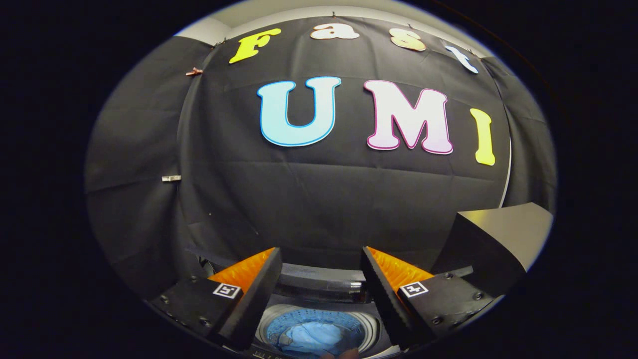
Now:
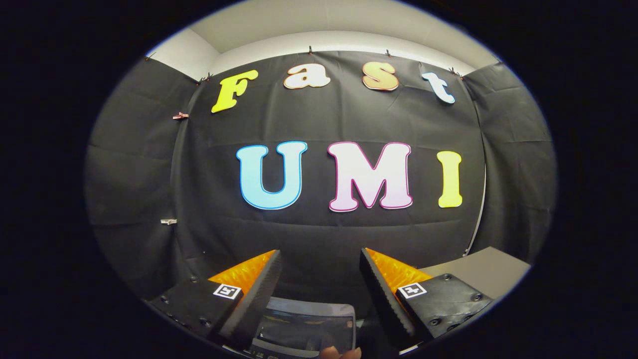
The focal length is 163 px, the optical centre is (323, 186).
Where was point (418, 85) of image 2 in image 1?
[444, 52]
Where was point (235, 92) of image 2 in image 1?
[256, 45]
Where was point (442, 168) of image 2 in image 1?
[476, 123]
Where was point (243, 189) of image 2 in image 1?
[264, 126]
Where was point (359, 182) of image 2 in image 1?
[399, 119]
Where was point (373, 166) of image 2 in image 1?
[412, 106]
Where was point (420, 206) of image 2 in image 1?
[459, 156]
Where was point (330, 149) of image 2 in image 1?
[366, 85]
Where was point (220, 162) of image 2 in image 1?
[237, 103]
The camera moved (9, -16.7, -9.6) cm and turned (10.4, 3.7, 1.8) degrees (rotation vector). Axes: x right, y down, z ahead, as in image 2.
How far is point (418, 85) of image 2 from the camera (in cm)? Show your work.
Match in image 1: (444, 52)
Lens distortion: too large to triangulate
Estimated depth ≈ 63.2 cm
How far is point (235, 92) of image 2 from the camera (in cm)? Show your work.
Match in image 1: (256, 45)
Lens distortion: too large to triangulate
Estimated depth ≈ 73.6 cm
